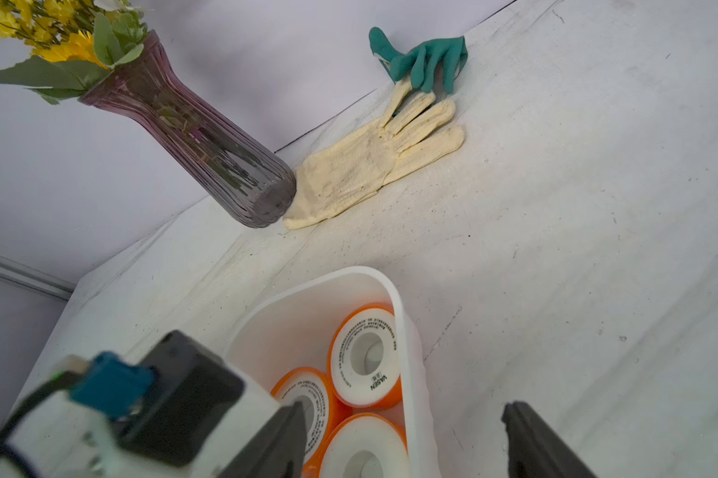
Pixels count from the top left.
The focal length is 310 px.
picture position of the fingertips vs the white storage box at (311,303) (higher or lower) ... lower
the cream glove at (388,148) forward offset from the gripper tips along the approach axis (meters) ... 0.340
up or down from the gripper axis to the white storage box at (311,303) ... down
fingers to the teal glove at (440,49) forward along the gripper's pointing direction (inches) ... 15.0
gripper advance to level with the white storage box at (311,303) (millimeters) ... 151
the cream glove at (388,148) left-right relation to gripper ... left
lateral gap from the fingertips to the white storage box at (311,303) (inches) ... 3.0 to the left
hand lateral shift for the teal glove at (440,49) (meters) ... 0.047 to the right
